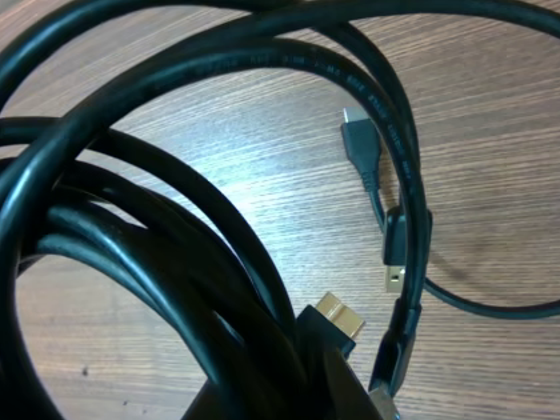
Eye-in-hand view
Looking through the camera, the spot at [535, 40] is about 21.8 cm away.
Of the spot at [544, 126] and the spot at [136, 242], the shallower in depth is the spot at [136, 242].
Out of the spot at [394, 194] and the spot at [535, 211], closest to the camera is the spot at [535, 211].
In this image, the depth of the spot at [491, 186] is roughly 22.9 cm.
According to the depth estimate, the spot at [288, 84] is 29.1 cm from the camera.
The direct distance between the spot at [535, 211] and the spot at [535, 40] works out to 8.8 cm.
